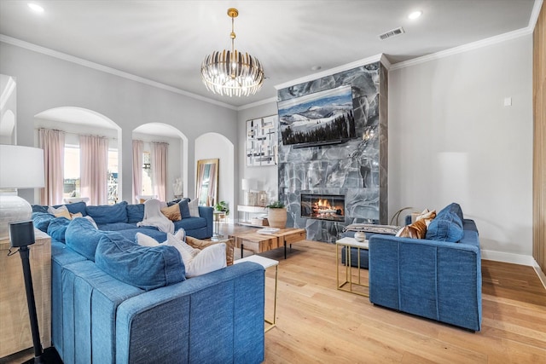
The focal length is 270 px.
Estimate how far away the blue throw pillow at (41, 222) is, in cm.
259.8
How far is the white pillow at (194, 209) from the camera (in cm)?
554.3
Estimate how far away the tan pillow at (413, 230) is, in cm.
262.3
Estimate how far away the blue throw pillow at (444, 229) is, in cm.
244.3
